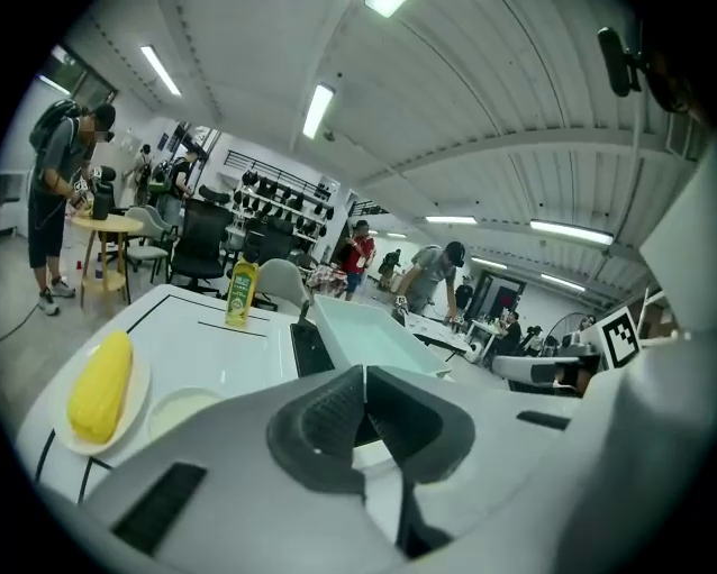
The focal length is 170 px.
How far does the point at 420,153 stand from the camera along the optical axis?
2.028 m

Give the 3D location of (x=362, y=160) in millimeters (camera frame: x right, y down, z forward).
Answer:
(71, -2443, 2810)

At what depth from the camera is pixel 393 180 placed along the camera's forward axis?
3.025 metres

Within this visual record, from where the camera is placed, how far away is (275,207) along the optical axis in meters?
2.715

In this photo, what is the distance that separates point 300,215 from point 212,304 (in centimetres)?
300.3

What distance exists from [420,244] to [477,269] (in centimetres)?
188.2

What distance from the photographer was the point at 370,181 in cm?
335.6

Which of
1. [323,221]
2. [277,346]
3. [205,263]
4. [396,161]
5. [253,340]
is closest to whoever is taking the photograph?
[277,346]

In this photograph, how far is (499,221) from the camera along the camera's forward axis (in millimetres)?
2657

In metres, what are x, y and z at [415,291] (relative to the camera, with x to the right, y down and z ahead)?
(0.608, 0.049, 1.765)

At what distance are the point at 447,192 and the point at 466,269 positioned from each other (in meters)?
2.491

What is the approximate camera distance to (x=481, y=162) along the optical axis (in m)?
1.596

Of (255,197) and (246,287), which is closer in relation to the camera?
(246,287)

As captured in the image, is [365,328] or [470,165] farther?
[470,165]

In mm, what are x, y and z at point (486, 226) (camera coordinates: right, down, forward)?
(2644, -1258, 2919)

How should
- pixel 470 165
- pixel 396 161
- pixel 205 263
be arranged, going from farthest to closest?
pixel 396 161
pixel 470 165
pixel 205 263

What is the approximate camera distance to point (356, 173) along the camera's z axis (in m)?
3.454

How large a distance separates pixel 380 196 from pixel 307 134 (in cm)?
245.2

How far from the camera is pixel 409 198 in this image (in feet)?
11.567

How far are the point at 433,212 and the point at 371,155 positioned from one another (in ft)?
6.954

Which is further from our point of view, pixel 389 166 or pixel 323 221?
pixel 323 221

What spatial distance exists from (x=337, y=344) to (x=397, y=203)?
4.671 meters

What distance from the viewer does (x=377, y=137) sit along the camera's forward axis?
80.26 inches
